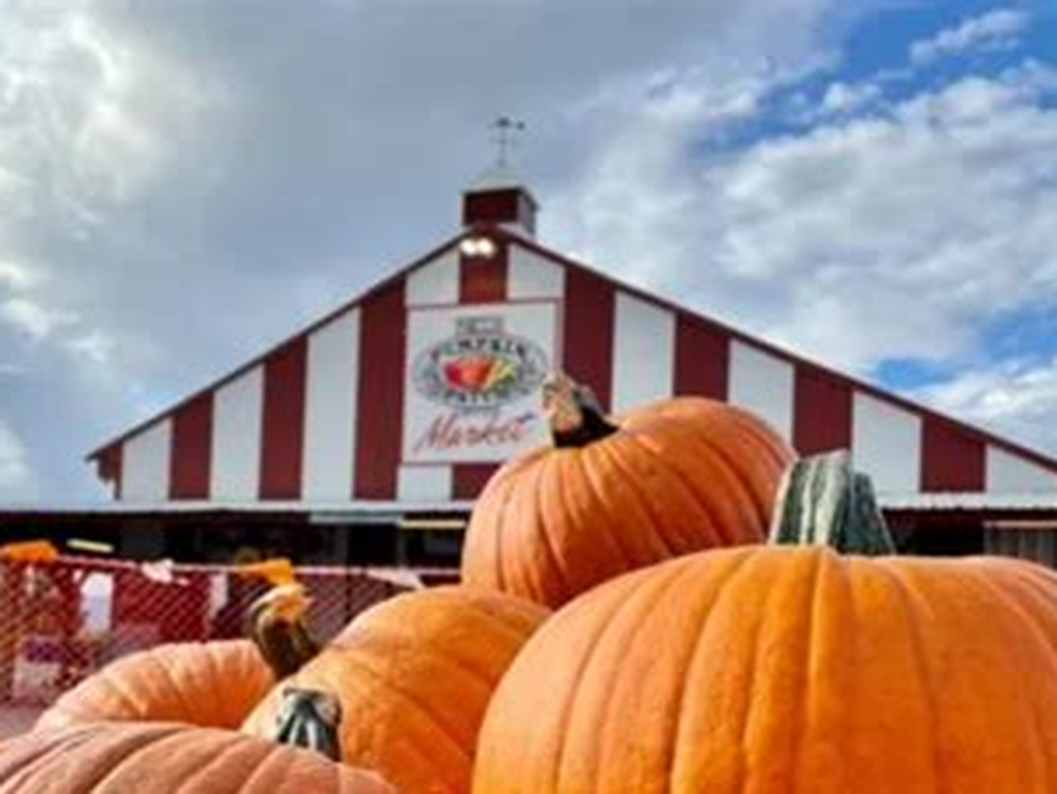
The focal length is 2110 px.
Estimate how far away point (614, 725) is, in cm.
98.4
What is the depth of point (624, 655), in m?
0.989
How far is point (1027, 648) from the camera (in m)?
0.979
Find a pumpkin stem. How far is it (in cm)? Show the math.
Pixel: (831, 508)
Endpoints: (782, 484), (890, 536)
Size in the image = √((890 − 782)² + (536 − 484)²) = 120 px
True size ≈ 5.9 cm
Depth = focal length × true size ÷ size in the image = 2110 × 5.9 ÷ 120 = 103.7 cm
